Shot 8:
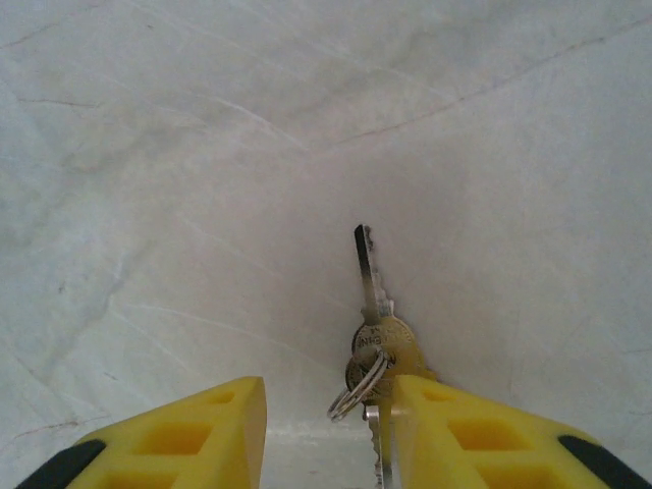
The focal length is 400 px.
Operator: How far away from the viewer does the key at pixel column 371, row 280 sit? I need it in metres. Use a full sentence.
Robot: The camera is separated from the key at pixel column 371, row 280 by 0.104 m.
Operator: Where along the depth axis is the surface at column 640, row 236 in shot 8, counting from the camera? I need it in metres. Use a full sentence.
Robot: The surface at column 640, row 236 in shot 8 is at a depth of 0.091 m.
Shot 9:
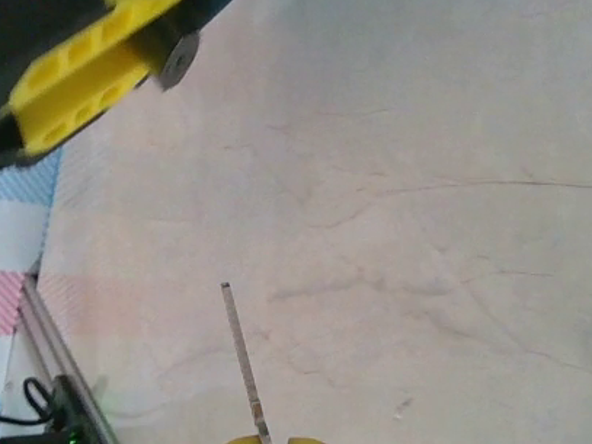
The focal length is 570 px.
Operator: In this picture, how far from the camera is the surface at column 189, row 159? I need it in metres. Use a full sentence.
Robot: The depth of the surface at column 189, row 159 is 0.364 m.
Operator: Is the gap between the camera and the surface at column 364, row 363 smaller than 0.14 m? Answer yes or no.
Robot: no
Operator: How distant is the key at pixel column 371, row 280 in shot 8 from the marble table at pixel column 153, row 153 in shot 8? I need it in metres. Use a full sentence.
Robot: Taking depth into account, the marble table at pixel column 153, row 153 in shot 8 and the key at pixel column 371, row 280 in shot 8 are 0.070 m apart.
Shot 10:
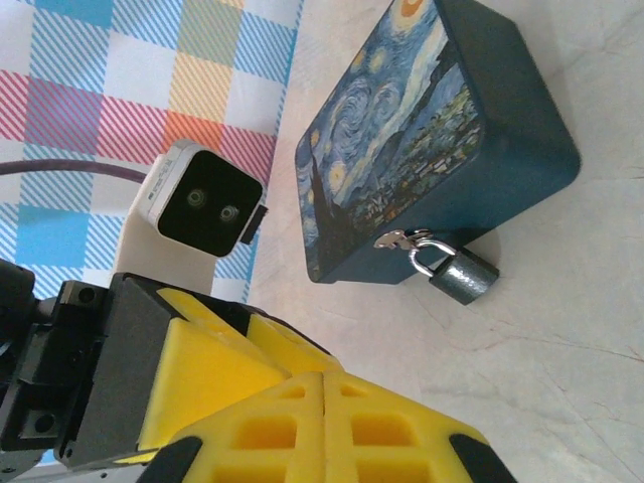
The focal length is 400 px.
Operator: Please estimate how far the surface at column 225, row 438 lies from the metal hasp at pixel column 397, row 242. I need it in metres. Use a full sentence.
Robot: Measured point to point, the surface at column 225, row 438 and the metal hasp at pixel column 397, row 242 are 0.188 m apart.
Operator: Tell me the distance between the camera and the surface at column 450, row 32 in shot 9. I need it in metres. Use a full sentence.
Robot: The surface at column 450, row 32 in shot 9 sits 0.213 m from the camera.
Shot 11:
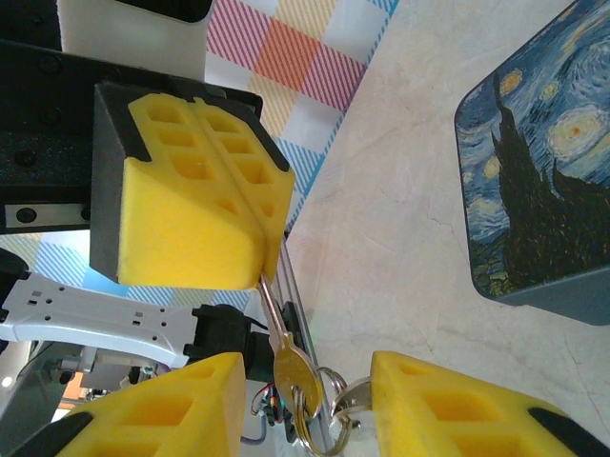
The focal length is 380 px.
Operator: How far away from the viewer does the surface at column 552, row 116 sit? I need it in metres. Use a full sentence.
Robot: Looking through the camera, the surface at column 552, row 116 is about 0.164 m away.
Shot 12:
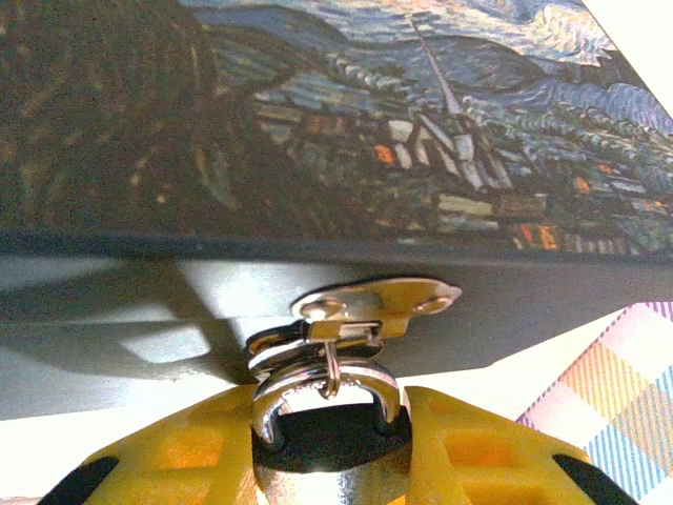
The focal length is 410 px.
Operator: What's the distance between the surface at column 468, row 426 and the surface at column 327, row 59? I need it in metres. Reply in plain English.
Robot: Straight-line distance, the surface at column 468, row 426 to the surface at column 327, row 59: 0.066 m.
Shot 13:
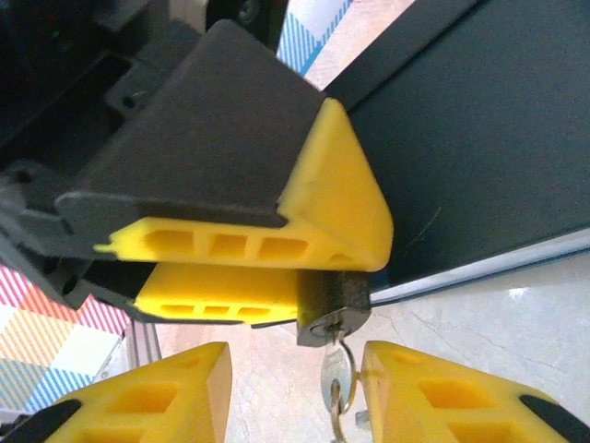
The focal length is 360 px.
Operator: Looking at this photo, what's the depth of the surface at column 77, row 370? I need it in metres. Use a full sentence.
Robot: The z-distance from the camera to the surface at column 77, row 370 is 0.614 m.
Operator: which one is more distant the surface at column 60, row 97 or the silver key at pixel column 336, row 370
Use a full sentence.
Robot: Of the surface at column 60, row 97 and the silver key at pixel column 336, row 370, the one farther from the camera is the silver key at pixel column 336, row 370.
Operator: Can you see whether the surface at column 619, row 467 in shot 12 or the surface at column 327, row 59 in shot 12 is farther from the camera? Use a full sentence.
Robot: Between the surface at column 619, row 467 in shot 12 and the surface at column 327, row 59 in shot 12, the object deeper in the scene is the surface at column 619, row 467 in shot 12.
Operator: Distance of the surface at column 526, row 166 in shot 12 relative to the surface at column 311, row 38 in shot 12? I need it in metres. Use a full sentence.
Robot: The distance of the surface at column 311, row 38 in shot 12 from the surface at column 526, row 166 in shot 12 is about 0.040 m.
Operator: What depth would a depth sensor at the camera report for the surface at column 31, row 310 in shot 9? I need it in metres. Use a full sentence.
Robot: The distance between the camera and the surface at column 31, row 310 in shot 9 comes out to 0.638 m.
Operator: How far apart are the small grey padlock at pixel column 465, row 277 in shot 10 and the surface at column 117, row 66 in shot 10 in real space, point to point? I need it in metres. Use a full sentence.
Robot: The distance separating the small grey padlock at pixel column 465, row 277 in shot 10 and the surface at column 117, row 66 in shot 10 is roughly 0.562 m.
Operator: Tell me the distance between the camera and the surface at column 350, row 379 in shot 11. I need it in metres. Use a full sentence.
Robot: From the lens, the surface at column 350, row 379 in shot 11 is about 0.385 m away.
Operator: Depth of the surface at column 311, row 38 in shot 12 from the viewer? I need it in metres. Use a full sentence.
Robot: The surface at column 311, row 38 in shot 12 has a depth from the camera of 0.065 m.
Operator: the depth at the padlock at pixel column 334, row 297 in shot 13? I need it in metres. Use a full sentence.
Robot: Seen from the camera, the padlock at pixel column 334, row 297 in shot 13 lies at a depth of 0.087 m.
